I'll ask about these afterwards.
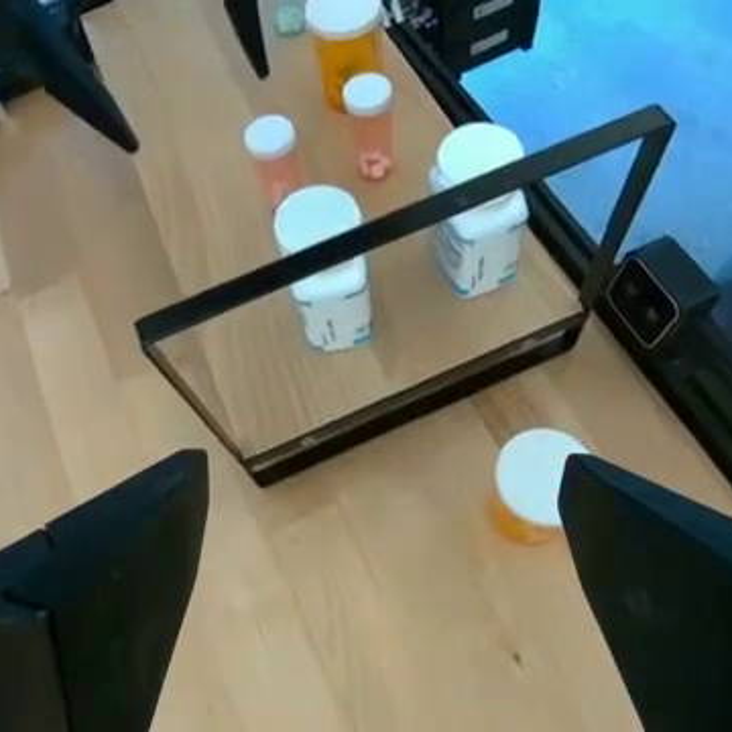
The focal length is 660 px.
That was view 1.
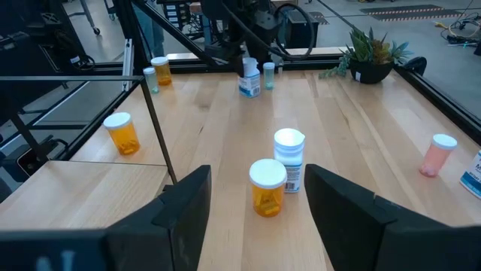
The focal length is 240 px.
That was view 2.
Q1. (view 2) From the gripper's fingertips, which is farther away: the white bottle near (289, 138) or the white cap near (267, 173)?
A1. the white bottle

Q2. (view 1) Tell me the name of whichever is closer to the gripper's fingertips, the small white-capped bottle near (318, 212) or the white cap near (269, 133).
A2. the small white-capped bottle

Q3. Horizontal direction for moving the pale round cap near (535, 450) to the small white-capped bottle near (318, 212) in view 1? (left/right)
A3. left

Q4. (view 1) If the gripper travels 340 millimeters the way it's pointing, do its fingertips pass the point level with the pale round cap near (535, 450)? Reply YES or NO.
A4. YES

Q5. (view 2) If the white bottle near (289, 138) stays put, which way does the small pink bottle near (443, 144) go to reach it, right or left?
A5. left

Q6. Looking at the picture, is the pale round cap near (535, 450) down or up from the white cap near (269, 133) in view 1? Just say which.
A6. down

